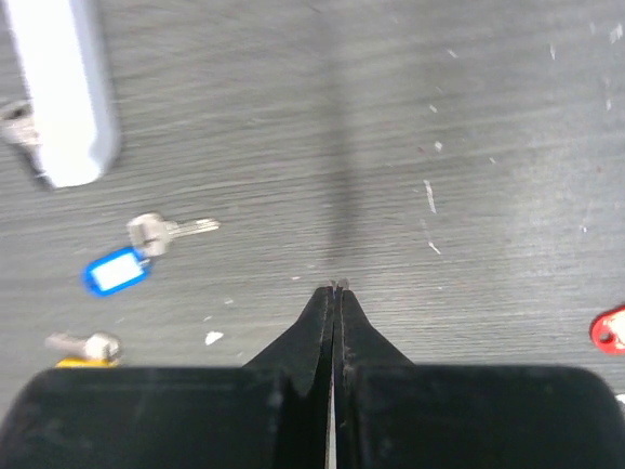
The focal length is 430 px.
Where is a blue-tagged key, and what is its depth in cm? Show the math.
Pixel: (123, 269)
Endpoints: (108, 254), (124, 289)
Size in the image = √((124 − 108)² + (289 − 254)²) = 38 px
True size ≈ 2.2 cm
Distance from the camera = focal length × true size / size in the image = 430 × 2.2 / 38 = 24.9 cm
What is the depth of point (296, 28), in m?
0.202
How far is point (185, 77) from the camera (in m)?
0.218
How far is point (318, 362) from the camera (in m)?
0.084
